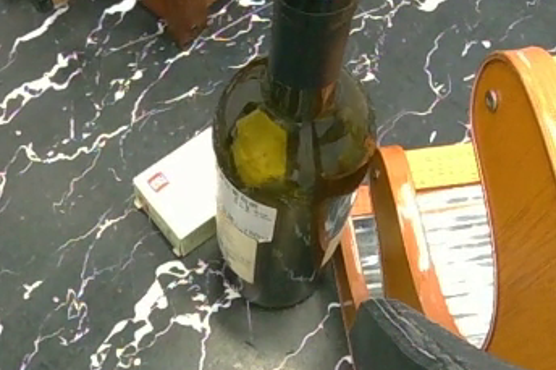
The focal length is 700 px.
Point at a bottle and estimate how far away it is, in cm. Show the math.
Location: (293, 138)
Opposite edges: (215, 121), (373, 114)
Size in the image = sqrt((373 - 215)^2 + (121 - 114)^2) = 158 px
Real size ≈ 6.9 cm
Depth = focal length * real size / size in the image = 700 * 6.9 / 158 = 30.6 cm
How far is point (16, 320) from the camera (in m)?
0.482
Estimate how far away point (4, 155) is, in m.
0.529
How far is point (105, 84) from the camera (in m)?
0.547
